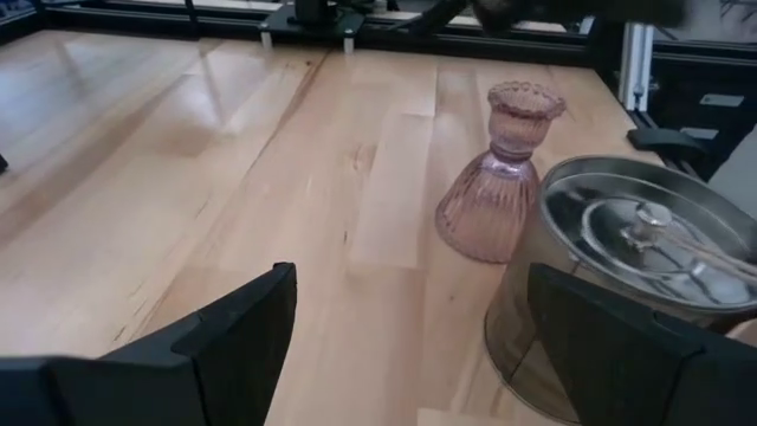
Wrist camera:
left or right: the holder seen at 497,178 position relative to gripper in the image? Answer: right
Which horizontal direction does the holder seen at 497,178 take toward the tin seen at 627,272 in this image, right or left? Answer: right
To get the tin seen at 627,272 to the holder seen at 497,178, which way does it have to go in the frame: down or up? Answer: up
